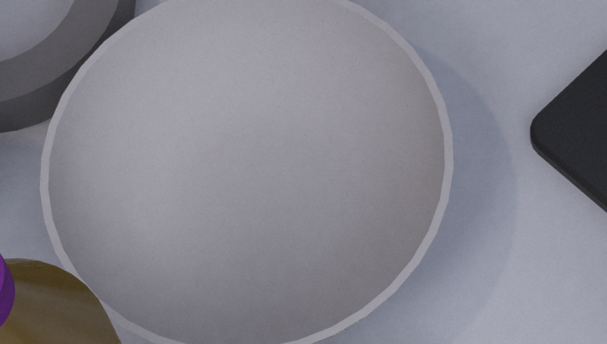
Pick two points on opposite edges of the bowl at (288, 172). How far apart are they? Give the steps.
True span: about 14.6 cm
Endpoints: (41, 172), (452, 172)
Apparent span = 452 - 41 = 411 px
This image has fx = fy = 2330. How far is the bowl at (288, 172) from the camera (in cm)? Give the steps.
Distance from the camera = focal length * true span / apparent span = 2330 * 14.6 / 411 = 82.8 cm
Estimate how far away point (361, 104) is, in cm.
85.5
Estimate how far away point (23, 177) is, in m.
0.872
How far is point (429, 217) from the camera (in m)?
0.812
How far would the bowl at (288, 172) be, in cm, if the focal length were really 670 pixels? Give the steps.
Distance from the camera = focal length * true span / apparent span = 670 * 14.6 / 411 = 23.8 cm
